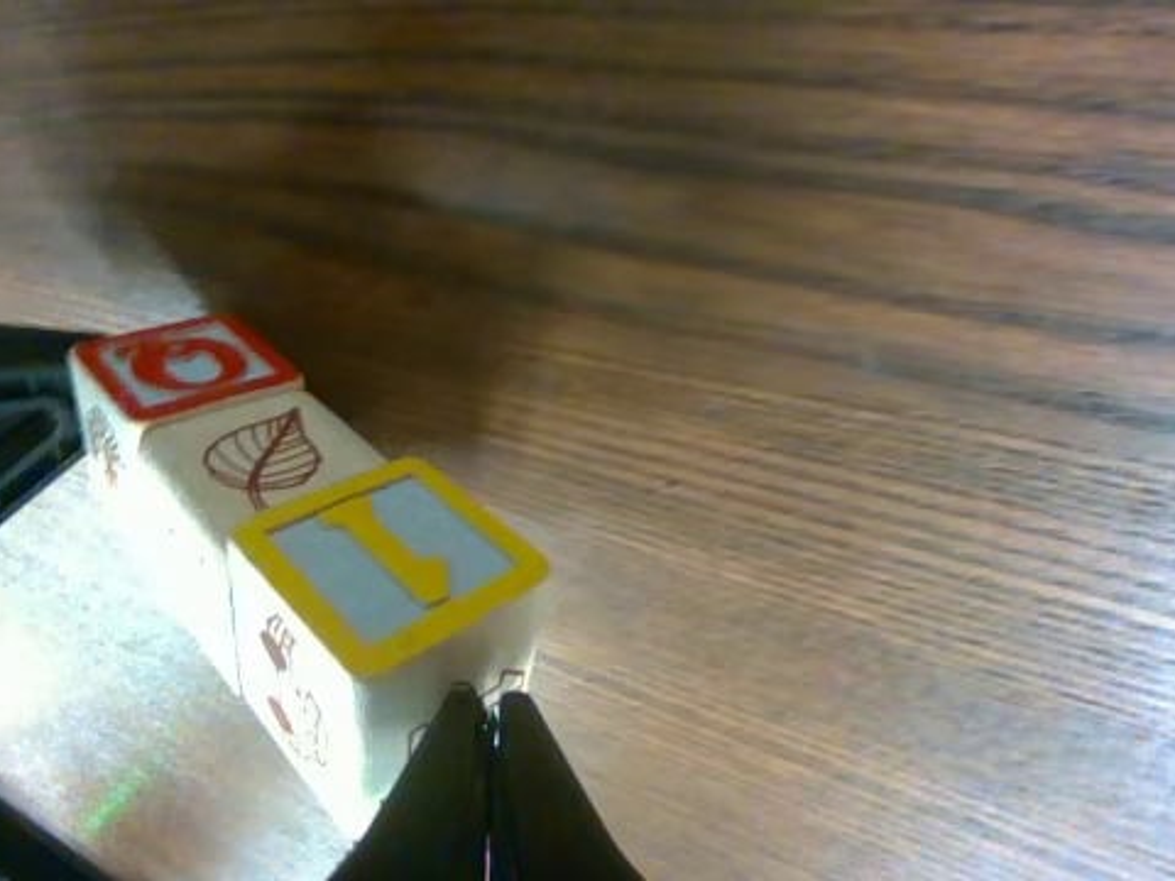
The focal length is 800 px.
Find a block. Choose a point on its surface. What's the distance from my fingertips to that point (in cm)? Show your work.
Where the fingertips would meet: pixel (480, 729), depth ≈ 9.5 cm
Block: pixel (387, 603), depth ≈ 8.6 cm
Ahead = object depth - fingertip depth = 8.6 - 9.5 = -0.9 cm
Right of the fingertips ≈ -1.0 cm
Down from the fingertips ≈ -1.7 cm
Straight-line distance = √(ahead² + right² + down²) = √((-0.9)² + (-1.0)² + (-1.7)²) = 2.2 cm
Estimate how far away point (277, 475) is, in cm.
10.7
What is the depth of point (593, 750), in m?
0.153
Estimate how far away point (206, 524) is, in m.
0.100
